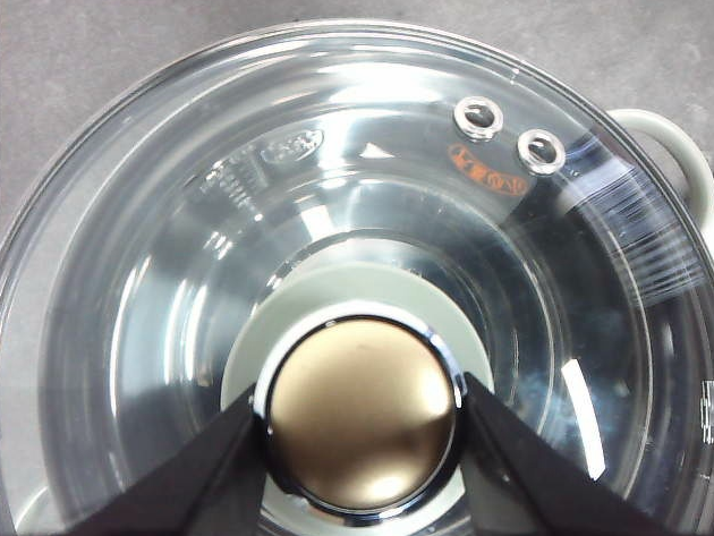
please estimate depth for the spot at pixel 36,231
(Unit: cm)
17.0 cm.
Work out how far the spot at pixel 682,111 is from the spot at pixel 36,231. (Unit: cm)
37.9 cm.
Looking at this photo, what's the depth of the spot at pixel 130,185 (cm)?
18.7 cm.
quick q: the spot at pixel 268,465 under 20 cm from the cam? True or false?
True.
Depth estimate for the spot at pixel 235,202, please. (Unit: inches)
8.7 in.
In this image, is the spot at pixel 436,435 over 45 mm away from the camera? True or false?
True.
